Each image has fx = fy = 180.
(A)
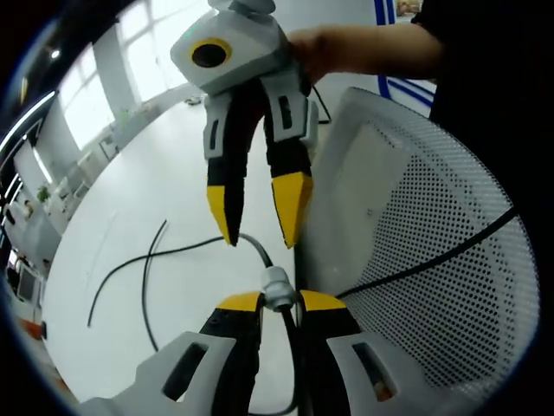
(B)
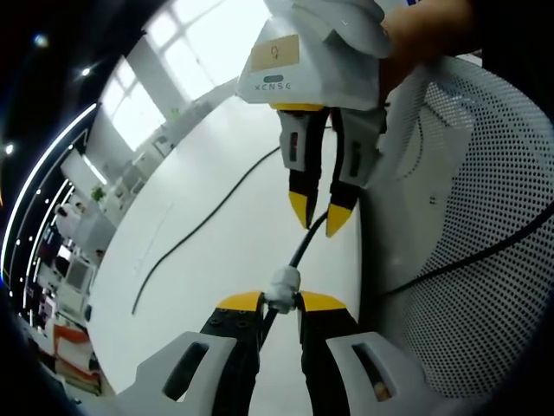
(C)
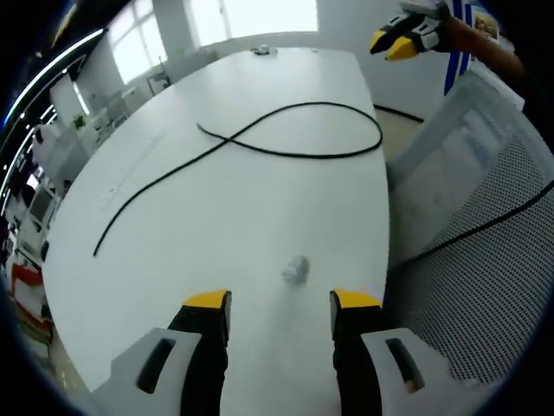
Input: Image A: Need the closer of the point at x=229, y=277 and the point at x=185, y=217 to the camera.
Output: the point at x=229, y=277
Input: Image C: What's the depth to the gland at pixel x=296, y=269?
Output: 7.7 inches
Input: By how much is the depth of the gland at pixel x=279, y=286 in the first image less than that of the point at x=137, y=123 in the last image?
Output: 17.2 inches
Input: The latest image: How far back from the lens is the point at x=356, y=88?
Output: 19.1 inches
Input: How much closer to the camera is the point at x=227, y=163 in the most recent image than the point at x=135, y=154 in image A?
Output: 16.6 inches
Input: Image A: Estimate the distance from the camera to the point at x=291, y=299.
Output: 4.3 inches
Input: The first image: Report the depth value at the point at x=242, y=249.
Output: 11.8 inches
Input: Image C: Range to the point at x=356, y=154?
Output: 11.5 inches
